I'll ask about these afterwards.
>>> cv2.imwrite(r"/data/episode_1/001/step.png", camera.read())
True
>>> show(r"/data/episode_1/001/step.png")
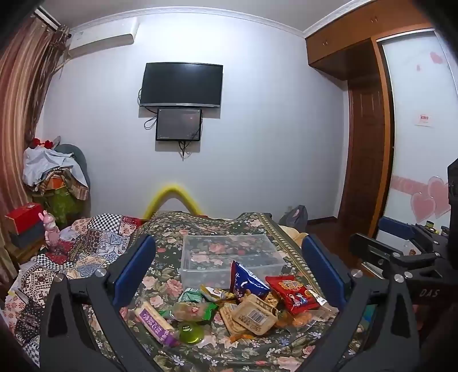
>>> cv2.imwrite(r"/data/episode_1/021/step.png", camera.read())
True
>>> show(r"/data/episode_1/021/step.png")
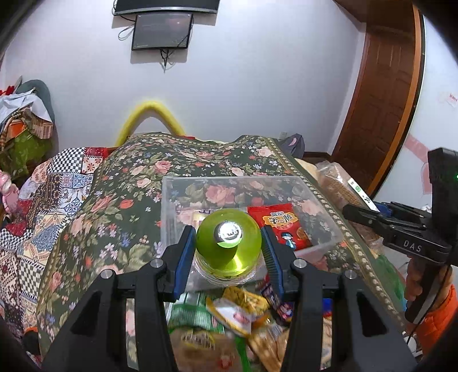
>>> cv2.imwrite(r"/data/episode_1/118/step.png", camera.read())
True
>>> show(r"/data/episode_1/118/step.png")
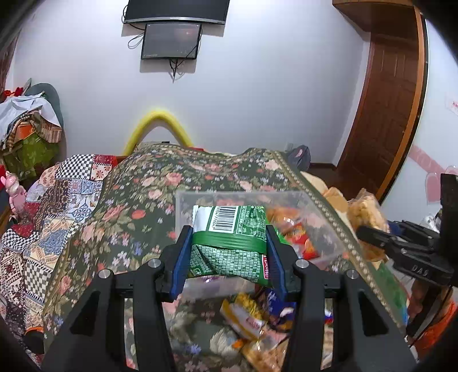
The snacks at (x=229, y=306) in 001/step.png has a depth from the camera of 1.0 feet.
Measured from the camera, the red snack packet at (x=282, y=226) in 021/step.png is 0.9 feet away.
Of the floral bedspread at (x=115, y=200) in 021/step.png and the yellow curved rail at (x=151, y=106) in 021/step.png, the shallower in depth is the floral bedspread.
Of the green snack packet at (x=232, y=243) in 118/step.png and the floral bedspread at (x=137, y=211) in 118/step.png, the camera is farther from the floral bedspread.
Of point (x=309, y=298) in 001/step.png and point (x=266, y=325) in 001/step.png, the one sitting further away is point (x=309, y=298) in 001/step.png.
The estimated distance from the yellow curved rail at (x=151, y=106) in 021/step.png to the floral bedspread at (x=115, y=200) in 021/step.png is 3.6 feet.
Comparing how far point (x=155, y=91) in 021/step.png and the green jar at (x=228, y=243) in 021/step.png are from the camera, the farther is point (x=155, y=91) in 021/step.png.
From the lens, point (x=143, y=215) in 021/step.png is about 0.9 feet away.
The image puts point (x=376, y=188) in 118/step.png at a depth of 4.7 feet.
